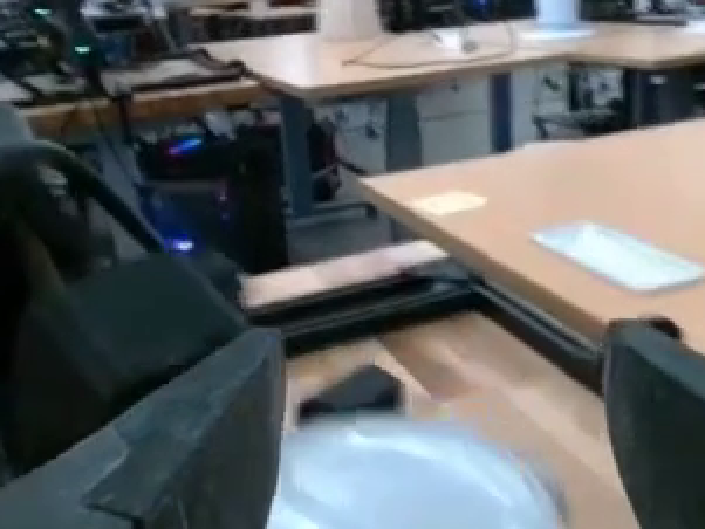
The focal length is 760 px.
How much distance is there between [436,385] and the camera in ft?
1.77

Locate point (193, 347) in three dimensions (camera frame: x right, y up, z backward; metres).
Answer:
(-0.037, -0.019, -0.182)

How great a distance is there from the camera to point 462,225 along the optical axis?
869mm

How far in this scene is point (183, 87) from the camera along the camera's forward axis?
6.222ft

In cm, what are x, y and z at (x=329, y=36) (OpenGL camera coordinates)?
(-7.8, 77.5, -256.6)

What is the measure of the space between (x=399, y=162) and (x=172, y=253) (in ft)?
6.27

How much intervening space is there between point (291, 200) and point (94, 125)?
0.92 m

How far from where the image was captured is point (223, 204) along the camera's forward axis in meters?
2.26

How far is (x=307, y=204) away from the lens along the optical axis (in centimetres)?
266.0

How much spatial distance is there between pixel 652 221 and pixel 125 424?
0.83 meters

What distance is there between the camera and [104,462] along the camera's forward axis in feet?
0.23

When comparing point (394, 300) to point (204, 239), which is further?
point (204, 239)

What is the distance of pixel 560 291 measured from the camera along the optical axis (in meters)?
0.68

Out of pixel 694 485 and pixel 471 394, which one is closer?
pixel 694 485

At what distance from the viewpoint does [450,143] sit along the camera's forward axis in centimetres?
357.7

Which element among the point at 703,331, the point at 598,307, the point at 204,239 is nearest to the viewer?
the point at 703,331

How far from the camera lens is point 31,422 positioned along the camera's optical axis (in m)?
0.20

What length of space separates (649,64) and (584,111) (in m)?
1.49

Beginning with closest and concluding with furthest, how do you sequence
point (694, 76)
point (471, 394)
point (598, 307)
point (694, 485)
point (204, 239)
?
1. point (694, 485)
2. point (471, 394)
3. point (598, 307)
4. point (204, 239)
5. point (694, 76)

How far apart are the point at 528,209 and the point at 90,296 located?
2.537 feet

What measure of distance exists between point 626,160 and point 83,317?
101.5 centimetres

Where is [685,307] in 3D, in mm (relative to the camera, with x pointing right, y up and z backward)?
(274, -35, -624)

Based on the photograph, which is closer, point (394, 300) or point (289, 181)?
point (394, 300)
